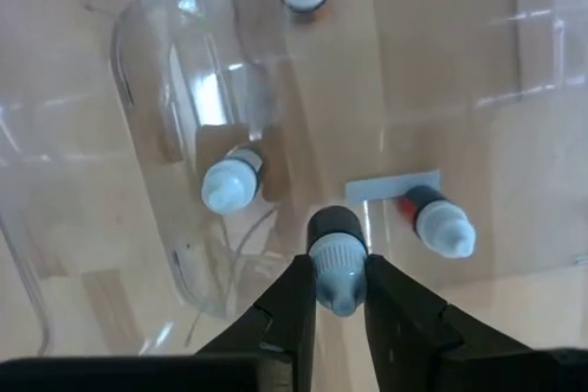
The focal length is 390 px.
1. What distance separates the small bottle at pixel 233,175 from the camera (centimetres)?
12.6 centimetres
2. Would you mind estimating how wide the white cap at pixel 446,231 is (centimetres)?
2.3 centimetres
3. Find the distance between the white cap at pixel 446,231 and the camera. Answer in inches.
5.1 inches
